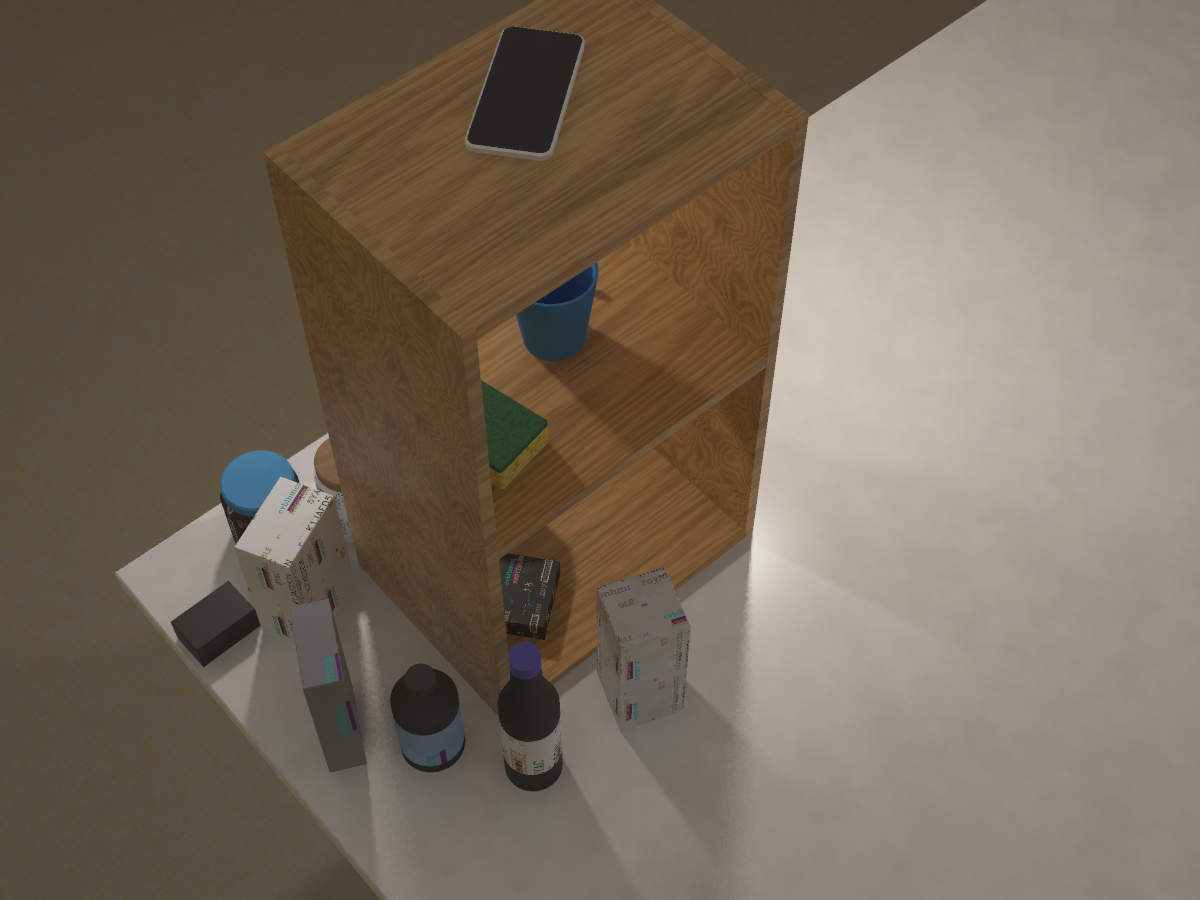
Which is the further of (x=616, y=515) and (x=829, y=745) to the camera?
(x=616, y=515)

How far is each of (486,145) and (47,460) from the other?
166.6 cm

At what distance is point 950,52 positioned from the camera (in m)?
2.322

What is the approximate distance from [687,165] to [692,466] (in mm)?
597

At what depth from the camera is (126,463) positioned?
272.2cm

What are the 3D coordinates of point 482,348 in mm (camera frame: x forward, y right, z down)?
(1592, -115, -99)

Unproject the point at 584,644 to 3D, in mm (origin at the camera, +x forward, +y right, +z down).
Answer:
(1750, -17, 208)

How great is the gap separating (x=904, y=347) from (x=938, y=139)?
37.5 centimetres

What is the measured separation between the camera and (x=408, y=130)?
4.357 feet

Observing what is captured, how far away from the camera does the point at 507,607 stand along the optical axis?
1746mm

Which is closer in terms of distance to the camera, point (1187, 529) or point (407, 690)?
point (407, 690)

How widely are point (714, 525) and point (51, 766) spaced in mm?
1157

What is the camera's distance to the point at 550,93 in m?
1.341

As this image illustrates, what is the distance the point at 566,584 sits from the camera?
179.3 centimetres

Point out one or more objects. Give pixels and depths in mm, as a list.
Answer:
- bottle [428, 718]: 1594 mm

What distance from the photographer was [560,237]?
1258 mm

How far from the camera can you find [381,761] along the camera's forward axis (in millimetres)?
1685

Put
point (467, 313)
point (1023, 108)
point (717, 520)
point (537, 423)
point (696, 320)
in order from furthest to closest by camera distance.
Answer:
1. point (1023, 108)
2. point (717, 520)
3. point (696, 320)
4. point (537, 423)
5. point (467, 313)
